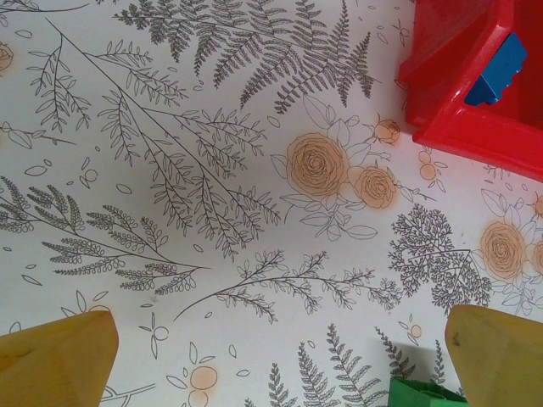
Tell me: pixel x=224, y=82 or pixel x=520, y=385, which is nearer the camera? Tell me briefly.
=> I'd say pixel x=520, y=385.
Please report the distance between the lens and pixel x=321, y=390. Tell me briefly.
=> It's roughly 176mm from the lens.
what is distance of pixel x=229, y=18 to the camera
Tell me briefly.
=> Maybe 198mm.
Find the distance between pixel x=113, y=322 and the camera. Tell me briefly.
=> Pixel x=113, y=322 sits about 95mm away.
